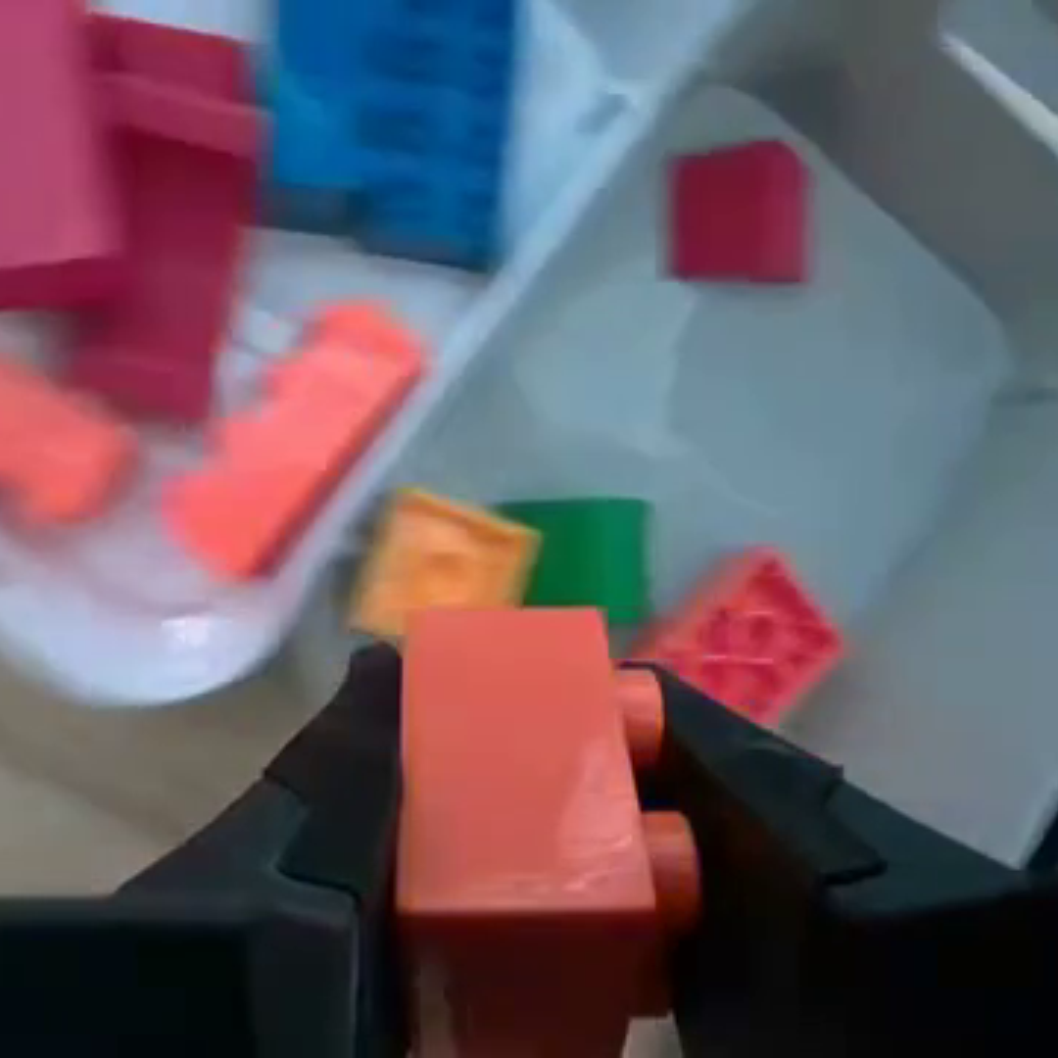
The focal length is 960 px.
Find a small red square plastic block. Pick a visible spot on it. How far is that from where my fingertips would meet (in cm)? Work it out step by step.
Where the fingertips would meet: pixel (525, 697), depth ≈ 10.9 cm
Small red square plastic block: pixel (736, 186), depth ≈ 23.8 cm
Forward = object depth − fingertip depth = 23.8 − 10.9 = 12.9 cm
Right of the fingertips ≈ 6.6 cm
Down from the fingertips ≈ -10.6 cm
Distance = √(forward² + right² + down²) = √(12.9² + 6.6² + (-10.6)²) = 18.0 cm
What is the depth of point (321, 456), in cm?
19.4
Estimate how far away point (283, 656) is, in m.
0.230
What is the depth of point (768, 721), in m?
0.222
